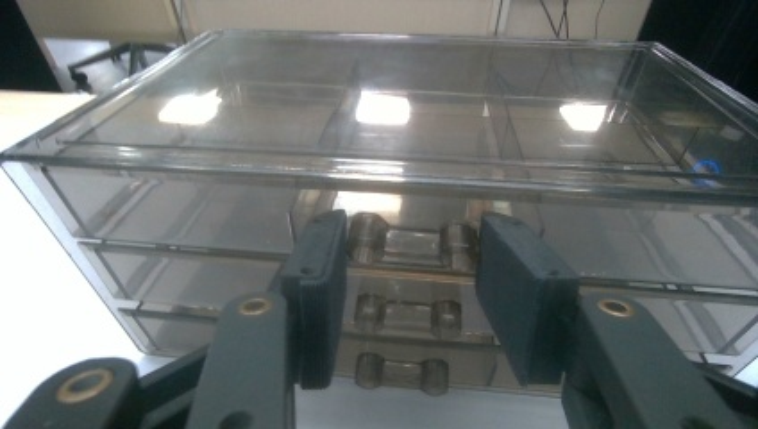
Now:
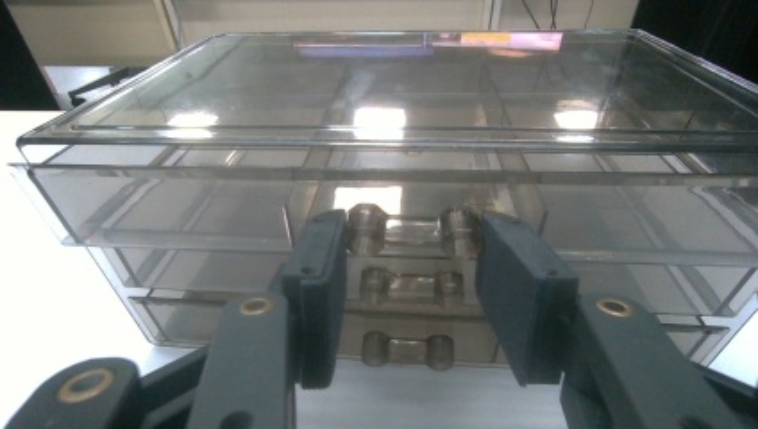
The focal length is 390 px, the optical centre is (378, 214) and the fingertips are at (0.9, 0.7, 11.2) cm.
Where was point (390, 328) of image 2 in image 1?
[385, 350]
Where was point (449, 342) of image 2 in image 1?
[444, 367]
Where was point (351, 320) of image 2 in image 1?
[345, 342]
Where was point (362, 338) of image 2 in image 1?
[355, 359]
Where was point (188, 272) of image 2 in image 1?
[177, 286]
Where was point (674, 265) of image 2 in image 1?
[682, 301]
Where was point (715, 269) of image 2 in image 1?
[724, 307]
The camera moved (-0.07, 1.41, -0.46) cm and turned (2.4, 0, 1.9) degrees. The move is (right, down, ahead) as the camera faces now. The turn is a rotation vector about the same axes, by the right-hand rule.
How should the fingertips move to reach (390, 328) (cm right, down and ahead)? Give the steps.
Same point in image 1: (385, 350)
Lens distortion: small
Without the rotation = (385, 350) rotated by (-2.4, 0, -1.9) degrees = (390, 368)
Parallax in y = 368 - 328 = 40 px
Pixels from centre = 368 - 214 = 154 px
Depth = (focal length * move down - pixels from centre * move ahead) / parallax = (390 * 1.41 - 154 * (-0.46)) / 40 = (549.9 - (-70.84)) / 40 = 620.74 / 40 = 15.5 cm
Right of the camera = (x - centre x) * depth / focal length = (390 - 378) * 15.5 / 390 = 0.5 cm
Down from the camera = (y - centre y) * depth / focal length = (328 - 214) * 15.5 / 390 = 4.5 cm
Offset = (right, down, depth) - fingertips = (0.5, 4.5, 15.5) - (0.9, 0.7, 11.2) = (-0.4, 3.8, 4.3) cm
If I closed now, would that point be between the fingertips? no
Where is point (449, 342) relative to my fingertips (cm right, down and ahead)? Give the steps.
Same point in image 1: (444, 367)
Lens distortion: small
Without the rotation = (444, 367) rotated by (-2.4, 0, -1.9) degrees = (451, 384)
Parallax in y = 384 - 342 = 42 px
Pixels from centre = 384 - 214 = 170 px
Depth = (focal length * move down - pixels from centre * move ahead) / parallax = (390 * 1.41 - 170 * (-0.46)) / 42 = (549.9 - (-78.2)) / 42 = 628.1 / 42 = 15.0 cm
Right of the camera = (x - centre x) * depth / focal length = (449 - 378) * 15.0 / 390 = 2.7 cm
Down from the camera = (y - centre y) * depth / focal length = (342 - 214) * 15.0 / 390 = 4.9 cm
Offset = (right, down, depth) - fingertips = (2.7, 4.9, 15.0) - (0.9, 0.7, 11.2) = (1.8, 4.2, 3.8) cm
If I closed now, would that point be between the fingertips? no
